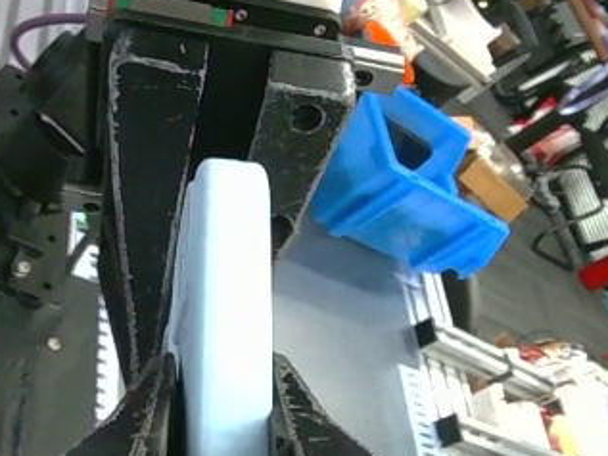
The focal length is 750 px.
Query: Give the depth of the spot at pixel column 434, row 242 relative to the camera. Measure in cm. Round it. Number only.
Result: 86
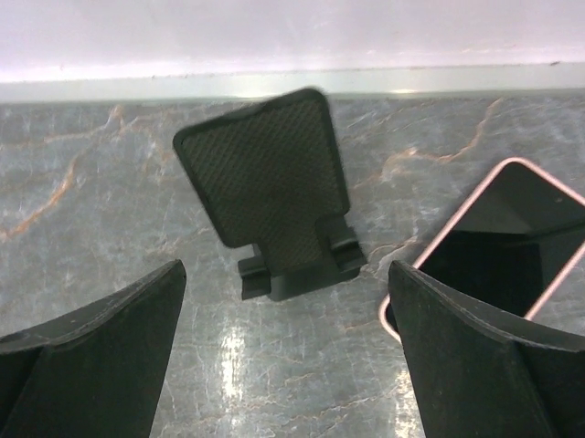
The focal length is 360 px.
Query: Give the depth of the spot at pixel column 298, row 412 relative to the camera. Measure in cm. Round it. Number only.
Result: 24
